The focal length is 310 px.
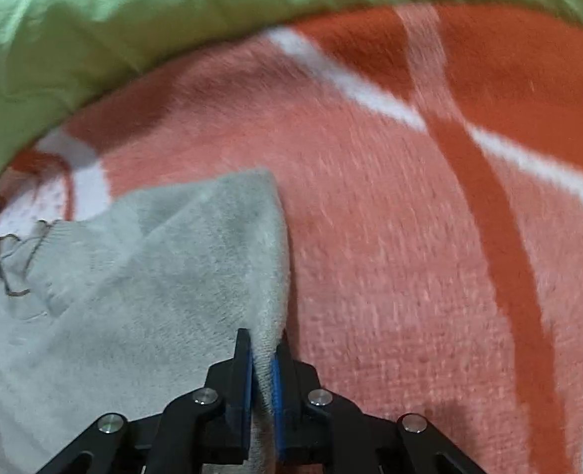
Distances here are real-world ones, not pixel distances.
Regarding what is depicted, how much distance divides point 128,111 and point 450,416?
289mm

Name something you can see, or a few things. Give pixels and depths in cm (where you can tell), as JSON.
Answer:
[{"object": "sweater", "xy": [143, 288], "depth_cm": 15.2}, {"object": "bulky green duvet", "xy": [63, 29]}]

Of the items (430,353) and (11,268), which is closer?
(430,353)

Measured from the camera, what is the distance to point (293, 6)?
0.165 metres

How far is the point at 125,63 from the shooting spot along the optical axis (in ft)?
0.599

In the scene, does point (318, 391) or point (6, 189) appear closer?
point (318, 391)

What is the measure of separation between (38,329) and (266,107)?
9.70 inches

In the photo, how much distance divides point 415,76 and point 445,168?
74 millimetres

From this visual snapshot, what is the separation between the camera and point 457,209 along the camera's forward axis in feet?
0.440

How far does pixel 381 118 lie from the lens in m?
0.172

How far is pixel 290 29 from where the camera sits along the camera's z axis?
6.92 inches

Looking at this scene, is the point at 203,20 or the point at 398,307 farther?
the point at 203,20

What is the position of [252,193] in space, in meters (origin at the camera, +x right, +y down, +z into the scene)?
(-0.019, -0.022, 0.149)

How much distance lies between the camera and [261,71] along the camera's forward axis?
0.187 meters

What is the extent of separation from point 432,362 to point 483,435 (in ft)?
0.149

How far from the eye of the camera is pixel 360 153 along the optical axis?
0.165 m

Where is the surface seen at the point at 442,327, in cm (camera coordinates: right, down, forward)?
(6.7, 3.8, 11.8)

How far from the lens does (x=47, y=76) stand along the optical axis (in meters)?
0.165
